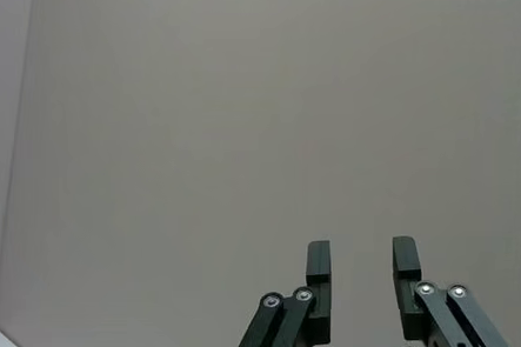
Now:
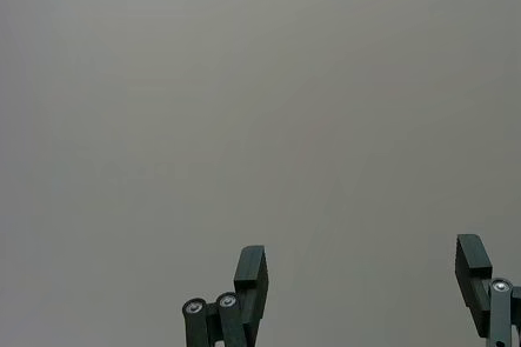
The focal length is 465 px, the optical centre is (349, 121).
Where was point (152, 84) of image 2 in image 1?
[243, 41]
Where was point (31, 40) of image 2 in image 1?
[114, 6]
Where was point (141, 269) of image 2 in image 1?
[231, 244]
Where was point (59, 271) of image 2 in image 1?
[143, 244]
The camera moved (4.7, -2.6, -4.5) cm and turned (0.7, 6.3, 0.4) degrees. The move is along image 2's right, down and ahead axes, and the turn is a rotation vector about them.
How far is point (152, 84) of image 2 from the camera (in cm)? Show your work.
Match in image 1: (243, 41)
Lens distortion: small
Corrected for the turn = (243, 41) rotated by (-0.7, -6.3, -0.4) degrees = (187, 45)
Shift in y = 45 - 84 = -39 px
Pixels from centre = 45 - 121 = -76 px
Depth = (focal length * move down - pixels from centre * move ahead) / shift = (465 * (-2.6) - (-76) * (-4.5)) / (-39) = (-1209 - 342) / (-39) = -1551 / (-39) = 39.8 cm
